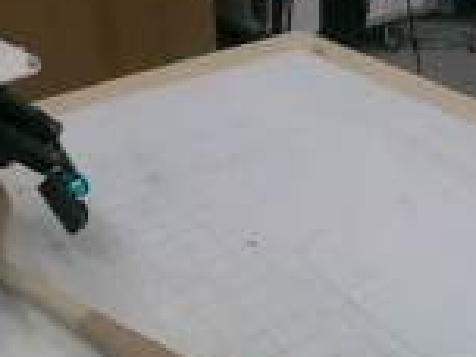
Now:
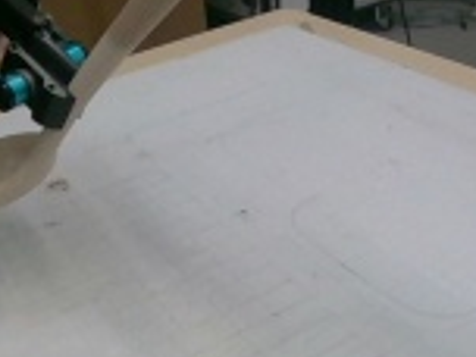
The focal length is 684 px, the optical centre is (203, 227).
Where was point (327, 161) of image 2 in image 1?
[338, 194]
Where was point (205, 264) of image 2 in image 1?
[213, 295]
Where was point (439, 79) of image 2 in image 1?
[452, 114]
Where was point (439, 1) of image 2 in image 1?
[449, 24]
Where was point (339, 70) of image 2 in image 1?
[352, 100]
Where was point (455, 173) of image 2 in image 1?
[466, 214]
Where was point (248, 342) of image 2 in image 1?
out of view
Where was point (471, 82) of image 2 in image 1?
out of view
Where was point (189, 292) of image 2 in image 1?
[197, 324]
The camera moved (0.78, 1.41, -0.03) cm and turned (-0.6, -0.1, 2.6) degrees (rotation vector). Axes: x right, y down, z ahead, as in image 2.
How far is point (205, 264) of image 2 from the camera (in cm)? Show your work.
Same point in image 1: (213, 295)
Lens distortion: small
Without the rotation = (213, 295) rotated by (0.6, 0.1, -2.6) degrees = (217, 287)
Parallax in y = 287 - 264 = 23 px
Pixels from centre = 287 - 227 = 60 px
Depth = (focal length × move down - pixels from centre × move ahead) / parallax = (684 × 1.41 - 60 × (-0.03)) / 23 = (964.44 - (-1.8)) / 23 = 966.24 / 23 = 42.0 cm
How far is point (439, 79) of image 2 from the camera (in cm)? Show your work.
Same point in image 1: (452, 114)
Lens distortion: small
Without the rotation = (452, 114) rotated by (0.6, 0.1, -2.6) degrees = (448, 95)
Parallax in y = 95 - 79 = 16 px
Pixels from centre = 95 - 227 = -132 px
Depth = (focal length × move down - pixels from centre × move ahead) / parallax = (684 × 1.41 - (-132) × (-0.03)) / 16 = (964.44 - 3.96) / 16 = 960.48 / 16 = 60.0 cm
